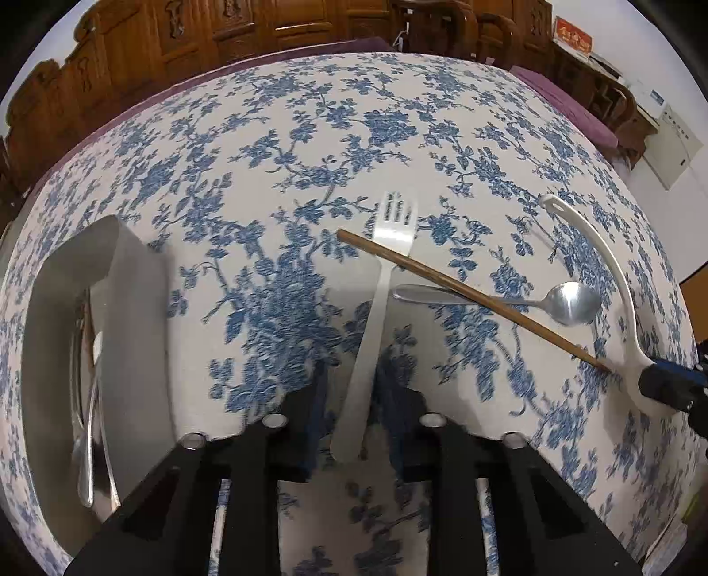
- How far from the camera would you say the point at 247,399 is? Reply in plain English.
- Roughly 12 cm.
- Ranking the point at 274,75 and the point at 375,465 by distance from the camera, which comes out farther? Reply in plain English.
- The point at 274,75 is more distant.
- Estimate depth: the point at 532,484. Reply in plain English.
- 5 cm or so.
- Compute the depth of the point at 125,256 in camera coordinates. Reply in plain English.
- Depth: 10 cm.
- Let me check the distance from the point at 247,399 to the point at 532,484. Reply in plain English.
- Around 13 cm.
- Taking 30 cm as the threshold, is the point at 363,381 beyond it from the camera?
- no
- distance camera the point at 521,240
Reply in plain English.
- It's 16 cm away.
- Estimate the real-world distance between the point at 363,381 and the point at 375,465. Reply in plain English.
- The distance is about 4 cm.
